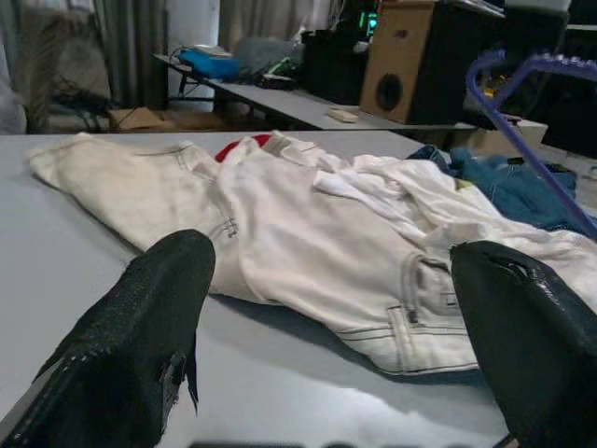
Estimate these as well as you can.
How far from the camera would you say the white garment at <308, 234> is, in centimetres?
Approximately 34.6 cm.
what is distance of pixel <368, 267> to the camera
(in centimetres)
Its depth is about 31.1 cm.
Give me the range from the camera to pixel <363, 339>. (in centimetres)
28.1 cm.
Is the distance from the camera to pixel <403, 100> smaller than the distance from the camera to pixel <467, 406>? Write 1 for yes and 0 for no.
0
